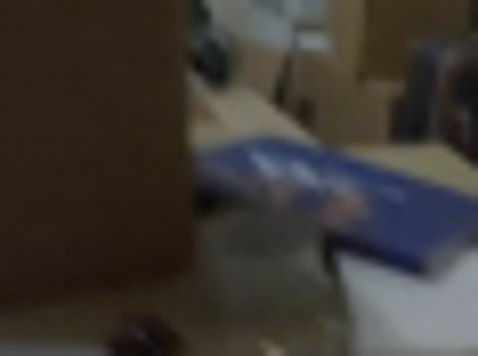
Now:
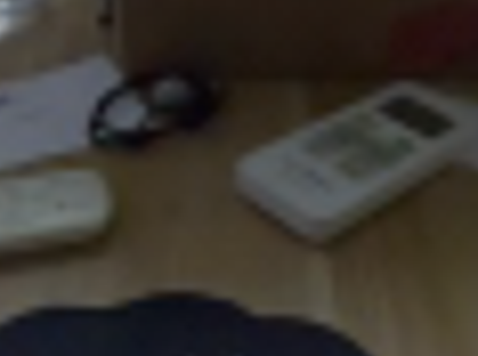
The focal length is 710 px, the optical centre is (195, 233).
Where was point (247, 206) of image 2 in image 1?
out of view
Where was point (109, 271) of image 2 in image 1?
out of view
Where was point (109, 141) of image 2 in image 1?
out of view
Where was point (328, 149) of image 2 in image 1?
out of view
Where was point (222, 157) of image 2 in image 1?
out of view
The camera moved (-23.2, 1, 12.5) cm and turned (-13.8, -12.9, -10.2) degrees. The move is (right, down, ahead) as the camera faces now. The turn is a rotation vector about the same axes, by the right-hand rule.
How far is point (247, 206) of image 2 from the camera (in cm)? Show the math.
Match in image 1: out of view, so can't triangulate
Depth ≈ 32.3 cm
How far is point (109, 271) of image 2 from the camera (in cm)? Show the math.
Match in image 1: out of view, so can't triangulate
Depth ≈ 29.1 cm
